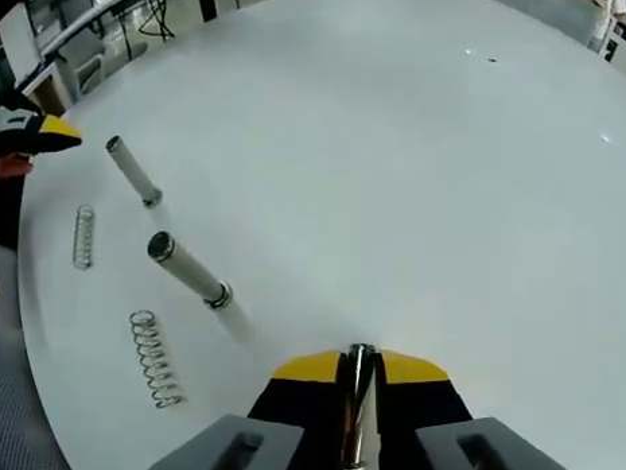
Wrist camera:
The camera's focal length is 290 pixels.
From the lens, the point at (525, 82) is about 9.2in away.
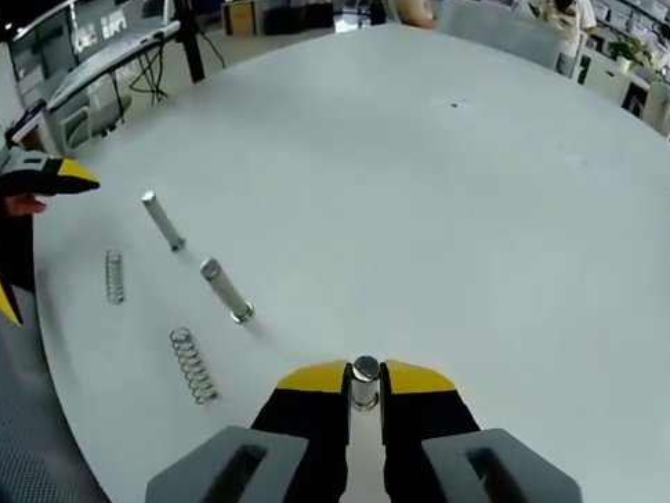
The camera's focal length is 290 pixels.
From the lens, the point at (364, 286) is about 7.9in away.
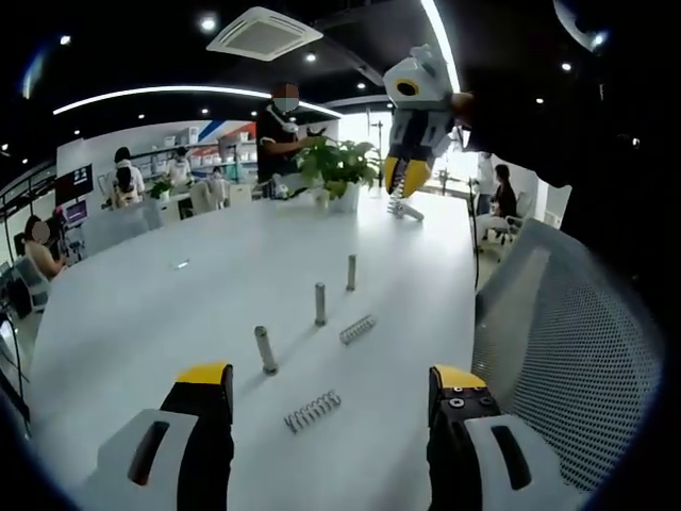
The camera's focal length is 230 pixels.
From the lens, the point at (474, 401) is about 2.6in away.
